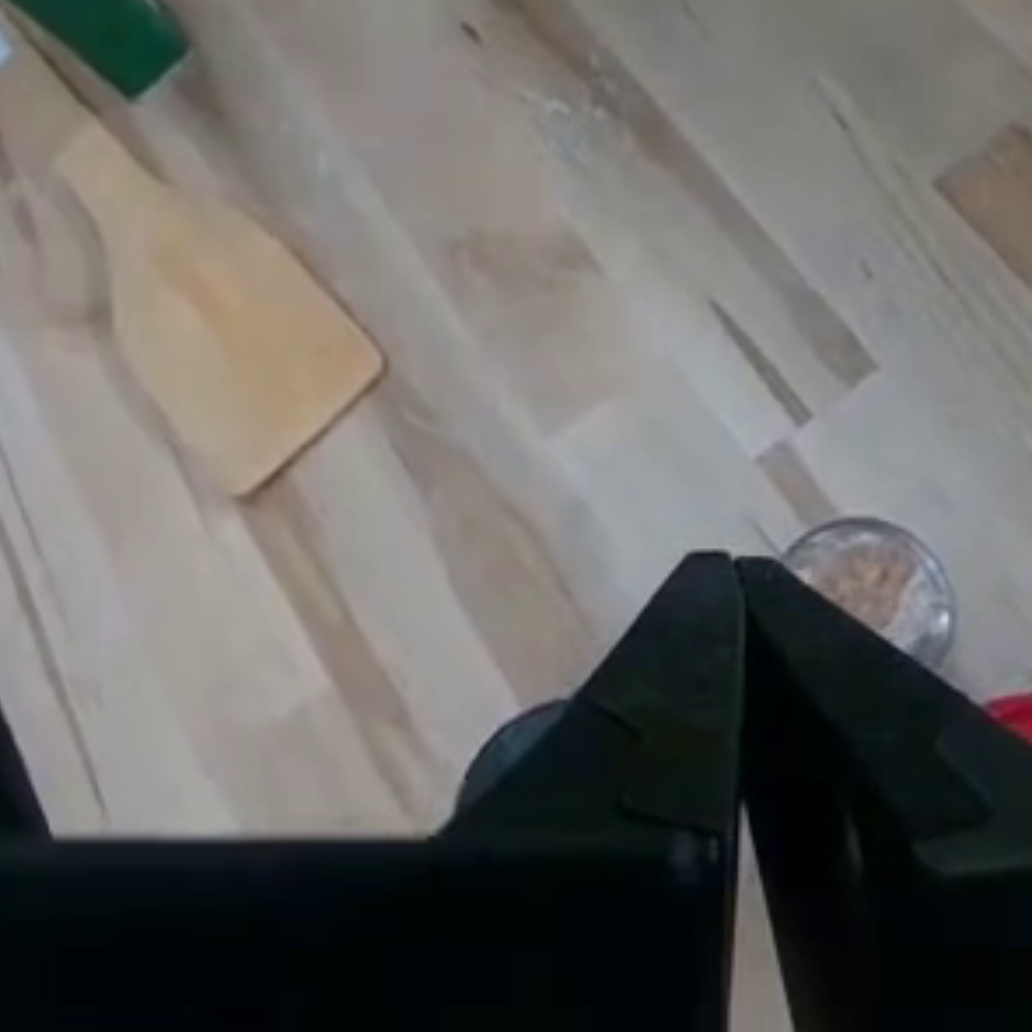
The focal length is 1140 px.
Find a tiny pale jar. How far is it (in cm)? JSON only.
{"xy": [862, 578], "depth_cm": 23.7}
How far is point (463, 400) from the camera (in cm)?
33.9
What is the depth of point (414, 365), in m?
0.35
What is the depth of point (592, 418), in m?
0.33
